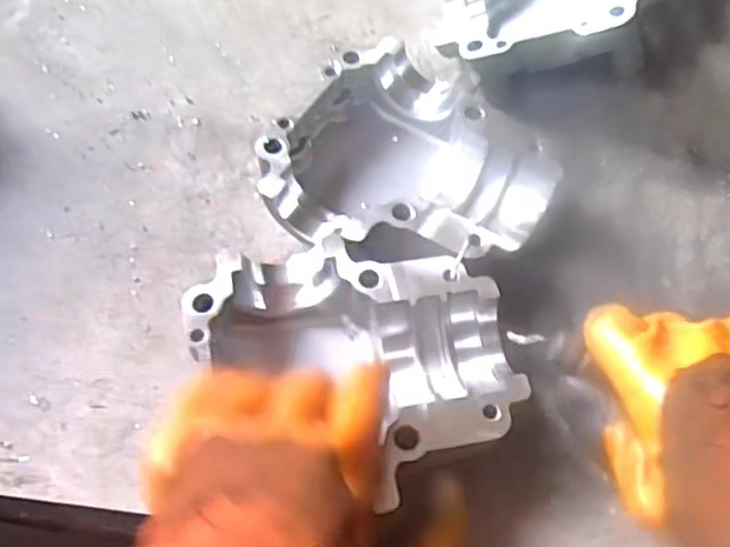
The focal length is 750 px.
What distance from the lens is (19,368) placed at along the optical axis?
0.378 meters

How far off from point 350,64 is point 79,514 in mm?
283

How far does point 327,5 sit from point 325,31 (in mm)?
26

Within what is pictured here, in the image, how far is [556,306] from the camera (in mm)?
404

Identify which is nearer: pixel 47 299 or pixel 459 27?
pixel 47 299

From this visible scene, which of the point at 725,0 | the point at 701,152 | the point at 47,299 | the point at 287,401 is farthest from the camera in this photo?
the point at 725,0

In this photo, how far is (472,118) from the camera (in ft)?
1.373

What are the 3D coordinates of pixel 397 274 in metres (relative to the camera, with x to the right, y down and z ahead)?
(0.016, 0.001, 0.364)

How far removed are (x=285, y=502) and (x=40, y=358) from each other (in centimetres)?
19.8

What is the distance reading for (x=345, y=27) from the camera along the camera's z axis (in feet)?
1.682

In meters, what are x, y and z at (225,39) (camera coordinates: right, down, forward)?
(-0.094, -0.158, 0.500)

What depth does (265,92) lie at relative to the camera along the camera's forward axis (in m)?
0.482

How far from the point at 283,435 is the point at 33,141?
298 mm

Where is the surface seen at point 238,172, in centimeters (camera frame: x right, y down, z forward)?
(-7.6, -6.1, 44.7)

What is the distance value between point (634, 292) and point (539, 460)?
0.364ft

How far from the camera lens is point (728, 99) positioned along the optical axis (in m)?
0.488

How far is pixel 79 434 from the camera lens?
361mm

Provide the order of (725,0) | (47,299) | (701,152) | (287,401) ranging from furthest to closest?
(725,0), (701,152), (47,299), (287,401)

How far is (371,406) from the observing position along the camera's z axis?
28.5cm

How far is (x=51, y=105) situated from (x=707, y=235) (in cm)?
40.6

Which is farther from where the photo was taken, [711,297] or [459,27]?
[459,27]

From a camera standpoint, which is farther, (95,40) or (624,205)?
(95,40)

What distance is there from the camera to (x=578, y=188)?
445mm
